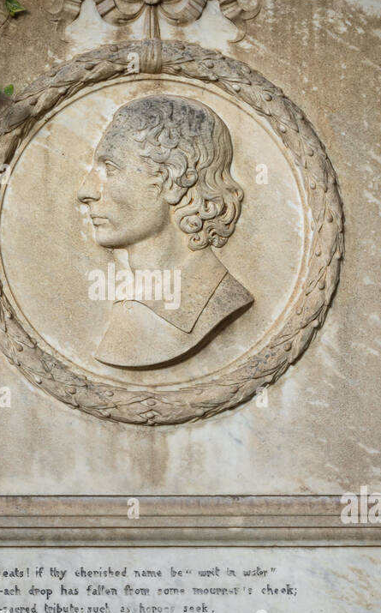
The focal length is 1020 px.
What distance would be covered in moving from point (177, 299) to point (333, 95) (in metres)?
0.95

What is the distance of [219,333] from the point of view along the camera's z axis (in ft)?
12.4

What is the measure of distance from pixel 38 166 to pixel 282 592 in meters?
1.80

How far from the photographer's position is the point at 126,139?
12.1 feet

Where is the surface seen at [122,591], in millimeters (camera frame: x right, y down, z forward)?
(-249, 1032, 3675)

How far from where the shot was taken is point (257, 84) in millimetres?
3766

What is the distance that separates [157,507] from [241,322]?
0.74 m

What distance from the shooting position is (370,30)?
383 cm

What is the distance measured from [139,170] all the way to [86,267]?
1.35ft

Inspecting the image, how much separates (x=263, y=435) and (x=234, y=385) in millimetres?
214

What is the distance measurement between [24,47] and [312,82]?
1.07 m

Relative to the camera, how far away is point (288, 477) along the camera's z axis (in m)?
3.73

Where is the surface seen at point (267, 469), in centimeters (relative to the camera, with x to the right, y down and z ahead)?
(28, 59, 373)

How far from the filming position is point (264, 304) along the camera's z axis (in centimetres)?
380

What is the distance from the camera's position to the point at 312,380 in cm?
376

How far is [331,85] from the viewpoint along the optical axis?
3821 mm

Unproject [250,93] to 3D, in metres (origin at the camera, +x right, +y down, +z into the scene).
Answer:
(0.22, -0.78, 3.77)

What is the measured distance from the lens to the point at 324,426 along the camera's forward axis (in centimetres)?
375
